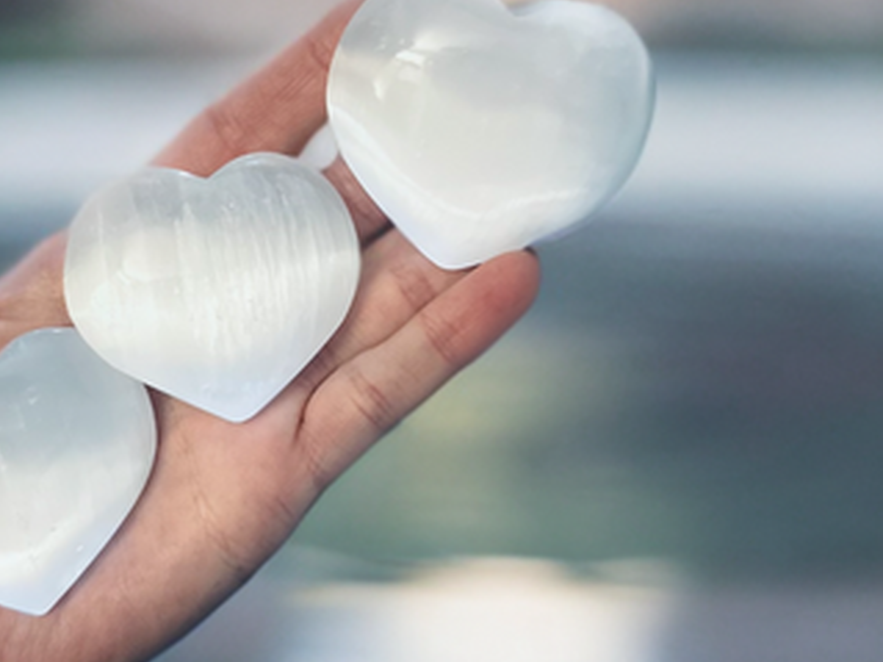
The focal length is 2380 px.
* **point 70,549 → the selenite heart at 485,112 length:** 4.5 inches
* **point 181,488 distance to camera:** 18.1 inches
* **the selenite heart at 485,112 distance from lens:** 17.7 inches
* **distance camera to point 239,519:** 17.8 inches
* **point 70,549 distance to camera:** 17.7 inches
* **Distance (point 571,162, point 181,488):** 3.8 inches
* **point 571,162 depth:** 17.9 inches
